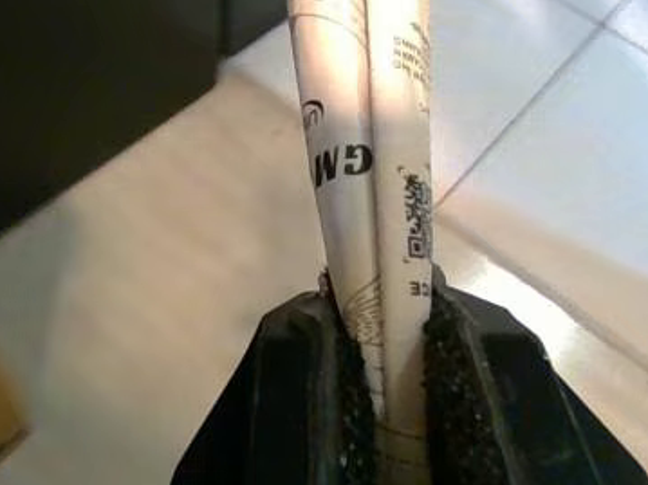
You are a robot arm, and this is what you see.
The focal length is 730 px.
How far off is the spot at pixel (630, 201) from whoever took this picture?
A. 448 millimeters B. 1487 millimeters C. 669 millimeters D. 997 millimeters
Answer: D
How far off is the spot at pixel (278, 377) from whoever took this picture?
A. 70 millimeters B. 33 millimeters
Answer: A
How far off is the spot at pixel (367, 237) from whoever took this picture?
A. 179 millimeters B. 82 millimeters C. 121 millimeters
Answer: B
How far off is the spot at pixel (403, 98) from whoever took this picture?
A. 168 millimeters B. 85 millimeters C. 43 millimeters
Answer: B
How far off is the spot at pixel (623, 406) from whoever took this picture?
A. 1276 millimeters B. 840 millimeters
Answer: B
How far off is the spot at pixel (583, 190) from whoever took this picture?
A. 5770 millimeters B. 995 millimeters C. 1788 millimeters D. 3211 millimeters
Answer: B
